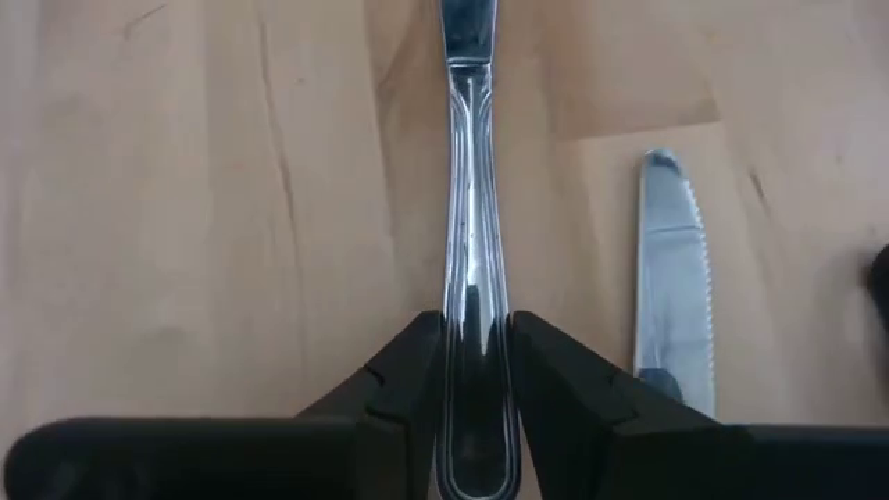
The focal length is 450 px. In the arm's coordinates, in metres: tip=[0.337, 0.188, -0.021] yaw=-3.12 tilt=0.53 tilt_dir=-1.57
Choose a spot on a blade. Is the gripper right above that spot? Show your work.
Blade: at (674, 321)
Where the gripper would land: (484, 328)
Offset right in the image ~ 0.042 m
Offset up in the image ~ 0.002 m
Image right, in the arm's axes = (cos(yaw), sin(yaw)) = (cos(-3.12), sin(-3.12)) = (-1.000, -0.022)
Image up, in the arm's axes = (-sin(yaw), cos(yaw)) = (0.022, -1.000)
Move = offset right * image right + offset up * image up = 0.042 * (-1.000, -0.022) + 0.002 * (0.022, -1.000) = (-0.042, -0.003) m
Goal = tip + move = (0.337, 0.188) + (-0.042, -0.003) = (0.295, 0.185) m
Length of the move = sqrt((-0.042)**2 + (-0.003)**2) = 0.042 m
Lined up (within 0.02 m)? 0.042 >= 0.02, so no
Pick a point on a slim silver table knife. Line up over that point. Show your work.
Slim silver table knife: at (477, 442)
Where the gripper would land: (484, 328)
Offset right in the image ~ -0.004 m
Offset up in the image ~ -0.024 m
Image right, in the arm's axes = (cos(yaw), sin(yaw)) = (cos(-3.12), sin(-3.12)) = (-1.000, -0.022)
Image up, in the arm's axes = (-sin(yaw), cos(yaw)) = (0.022, -1.000)
Move = offset right * image right + offset up * image up = -0.004 * (-1.000, -0.022) + (-0.024) * (0.022, -1.000) = (0.003, 0.024) m
Goal = tip + move = (0.337, 0.188) + (0.003, 0.024) = (0.340, 0.212) m
Length of the move = sqrt(0.003**2 + 0.024**2) = 0.024 m
Already lined up (within 0.02 m)? 0.024 >= 0.02, so no
